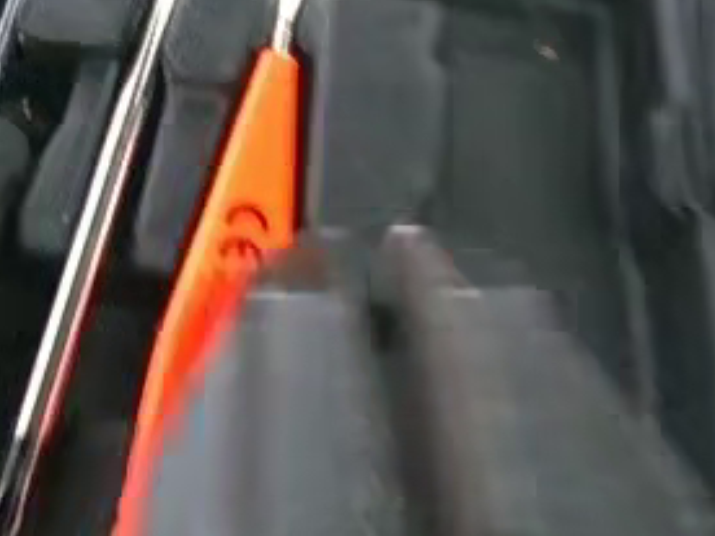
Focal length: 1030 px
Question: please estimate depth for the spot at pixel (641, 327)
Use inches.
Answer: Looks like 6 inches.

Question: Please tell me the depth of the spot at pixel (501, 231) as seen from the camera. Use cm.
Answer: Its depth is about 16 centimeters.

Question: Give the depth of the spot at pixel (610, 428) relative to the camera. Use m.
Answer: The depth is 0.07 meters.

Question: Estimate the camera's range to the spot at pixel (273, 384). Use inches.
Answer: About 3 inches from the camera.

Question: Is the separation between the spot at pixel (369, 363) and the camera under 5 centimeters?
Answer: no

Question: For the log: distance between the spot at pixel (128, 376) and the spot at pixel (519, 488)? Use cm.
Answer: It's about 8 centimeters.

